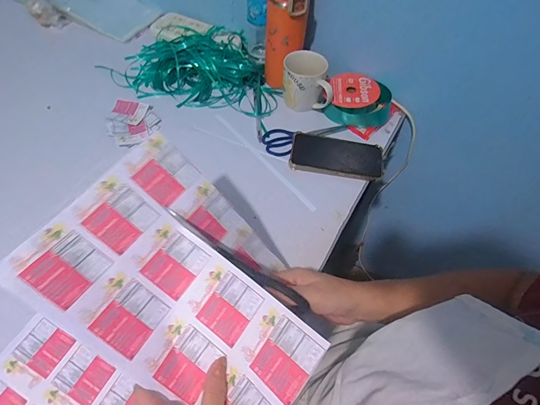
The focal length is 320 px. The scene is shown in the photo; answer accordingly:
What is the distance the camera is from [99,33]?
0.804 meters

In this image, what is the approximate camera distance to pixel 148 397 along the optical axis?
0.287 m

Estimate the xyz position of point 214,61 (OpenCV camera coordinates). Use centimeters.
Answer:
(-11.9, -30.4, 68.8)

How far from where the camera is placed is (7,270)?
0.880 ft

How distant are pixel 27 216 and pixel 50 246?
327mm

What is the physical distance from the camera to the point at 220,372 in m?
0.300

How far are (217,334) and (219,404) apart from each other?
0.060m

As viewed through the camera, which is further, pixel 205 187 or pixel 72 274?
pixel 205 187

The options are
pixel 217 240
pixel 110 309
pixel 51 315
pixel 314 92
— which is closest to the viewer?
pixel 51 315

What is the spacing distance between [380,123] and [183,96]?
41.4 centimetres

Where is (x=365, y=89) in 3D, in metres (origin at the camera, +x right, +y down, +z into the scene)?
(0.189, -0.226, 0.637)

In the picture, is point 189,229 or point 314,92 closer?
point 189,229

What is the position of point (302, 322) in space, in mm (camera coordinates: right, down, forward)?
(30, 111, 295)

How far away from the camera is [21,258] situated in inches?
10.92

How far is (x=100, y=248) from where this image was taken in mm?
315

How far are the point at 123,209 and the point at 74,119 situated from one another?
0.418m

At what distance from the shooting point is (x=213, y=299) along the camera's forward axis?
0.330 m

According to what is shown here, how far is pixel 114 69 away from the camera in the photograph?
721 millimetres

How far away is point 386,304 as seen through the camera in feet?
1.183

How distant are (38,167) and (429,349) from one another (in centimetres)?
67.0

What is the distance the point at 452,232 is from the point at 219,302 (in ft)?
2.460

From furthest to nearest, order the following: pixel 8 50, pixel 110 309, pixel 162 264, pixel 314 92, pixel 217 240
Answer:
pixel 8 50 > pixel 314 92 > pixel 217 240 > pixel 162 264 > pixel 110 309

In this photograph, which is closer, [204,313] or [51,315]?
[51,315]
